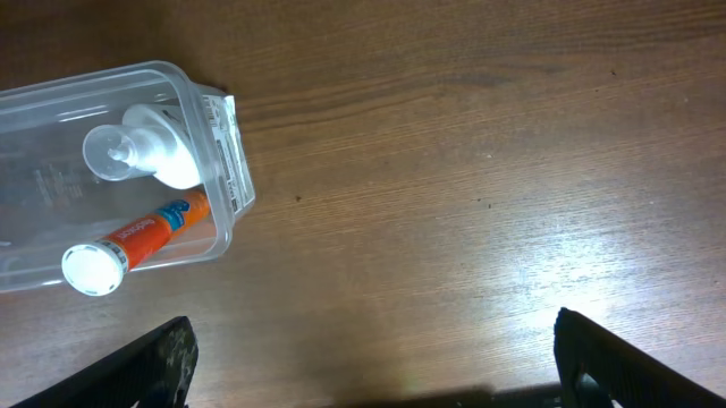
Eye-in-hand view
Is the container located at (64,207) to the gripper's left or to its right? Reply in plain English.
In the photo, the container located at (64,207) is found to the left of the gripper.
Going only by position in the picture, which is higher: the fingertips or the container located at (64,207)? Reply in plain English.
In the picture, the container located at (64,207) appears higher than the fingertips.
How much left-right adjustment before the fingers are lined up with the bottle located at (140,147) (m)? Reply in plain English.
The off-center distance of the bottle located at (140,147) from the gripper centerline is 0.128 meters left.
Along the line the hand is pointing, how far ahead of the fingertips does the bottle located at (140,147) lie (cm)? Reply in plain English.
Looking down the gripper's axis, the fingertips are behind the bottle located at (140,147) by 13.3 centimeters.
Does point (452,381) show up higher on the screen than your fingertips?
No.
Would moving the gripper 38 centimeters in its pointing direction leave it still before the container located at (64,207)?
No.
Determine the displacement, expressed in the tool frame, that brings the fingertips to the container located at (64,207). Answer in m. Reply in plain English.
In the tool frame, the offset from the fingertips to the container located at (64,207) is 0.292 meters left, 0.082 meters down and 0.249 meters forward.
